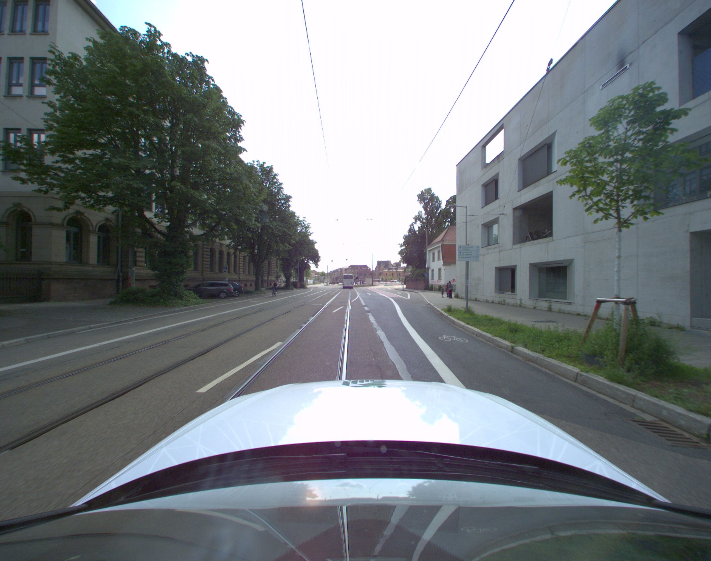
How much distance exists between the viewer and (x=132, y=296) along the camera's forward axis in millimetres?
15792

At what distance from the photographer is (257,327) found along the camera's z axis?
8.96 metres

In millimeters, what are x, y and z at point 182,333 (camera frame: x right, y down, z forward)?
(-5217, 1576, 7772)

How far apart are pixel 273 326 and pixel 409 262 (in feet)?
194

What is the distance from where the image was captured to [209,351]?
586 cm

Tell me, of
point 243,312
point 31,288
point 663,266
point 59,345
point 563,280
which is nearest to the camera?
point 59,345

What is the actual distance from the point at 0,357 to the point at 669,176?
44.2 feet

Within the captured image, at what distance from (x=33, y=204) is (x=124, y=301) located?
7.89 meters

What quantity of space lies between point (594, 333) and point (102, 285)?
26708mm

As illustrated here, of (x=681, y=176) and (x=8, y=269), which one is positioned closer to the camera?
(x=681, y=176)

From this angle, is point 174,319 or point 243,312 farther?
point 243,312

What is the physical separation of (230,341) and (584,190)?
8467mm

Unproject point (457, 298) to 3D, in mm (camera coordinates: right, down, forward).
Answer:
(8970, 1839, 24612)

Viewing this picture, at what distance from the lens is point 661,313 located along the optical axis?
9.15m

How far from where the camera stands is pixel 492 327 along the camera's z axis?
897 cm

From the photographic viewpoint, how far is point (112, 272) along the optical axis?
64.8 ft

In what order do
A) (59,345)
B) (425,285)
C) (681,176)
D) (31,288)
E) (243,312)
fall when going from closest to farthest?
(681,176), (59,345), (243,312), (31,288), (425,285)

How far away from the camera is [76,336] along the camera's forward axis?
7822 millimetres

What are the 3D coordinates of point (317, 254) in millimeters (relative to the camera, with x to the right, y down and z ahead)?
(-9739, -5538, 59743)

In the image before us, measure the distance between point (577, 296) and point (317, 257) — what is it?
52.0 meters

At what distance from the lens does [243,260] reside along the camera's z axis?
43359 mm

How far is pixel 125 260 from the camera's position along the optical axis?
20468 mm

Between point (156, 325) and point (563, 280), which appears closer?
point (156, 325)
